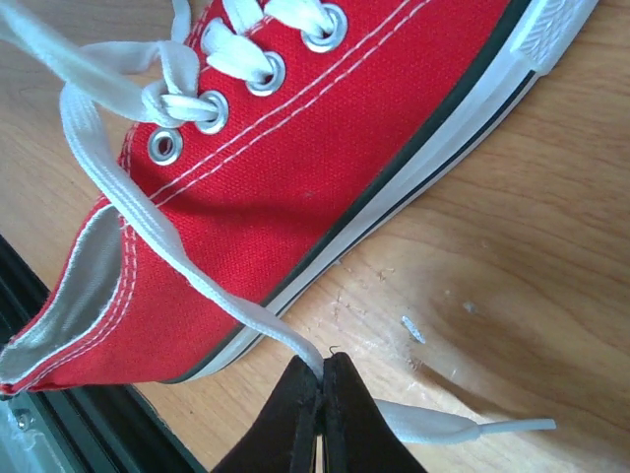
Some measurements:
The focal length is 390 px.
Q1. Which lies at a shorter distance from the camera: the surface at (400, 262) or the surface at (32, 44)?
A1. surface at (32, 44)

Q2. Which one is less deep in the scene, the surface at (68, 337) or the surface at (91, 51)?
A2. surface at (91, 51)

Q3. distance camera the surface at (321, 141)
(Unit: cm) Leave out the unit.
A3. 9.0

